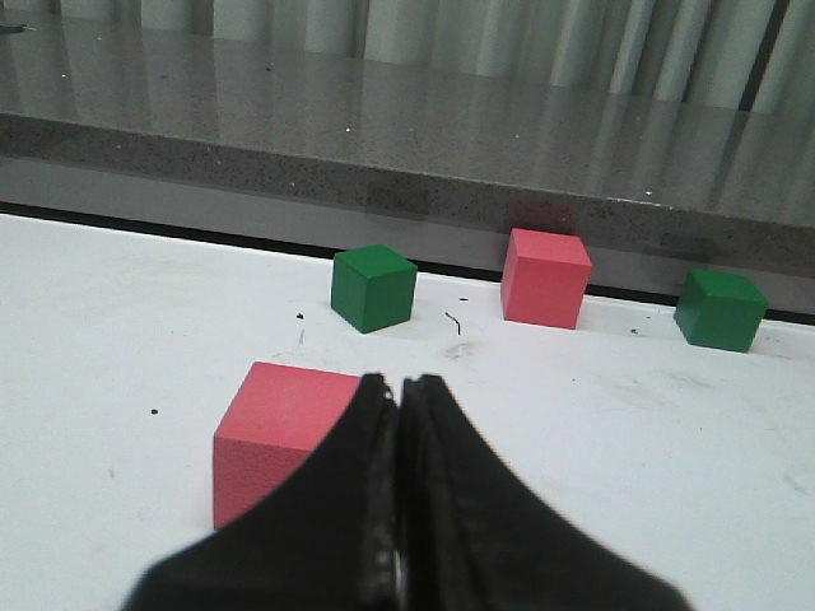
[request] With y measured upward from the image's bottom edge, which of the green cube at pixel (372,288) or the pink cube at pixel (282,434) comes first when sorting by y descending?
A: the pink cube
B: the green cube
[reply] B: the green cube
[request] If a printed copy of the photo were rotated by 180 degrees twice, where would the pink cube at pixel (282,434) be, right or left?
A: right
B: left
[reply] B: left
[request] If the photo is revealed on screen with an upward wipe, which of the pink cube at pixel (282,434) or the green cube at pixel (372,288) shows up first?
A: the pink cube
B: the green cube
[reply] A: the pink cube
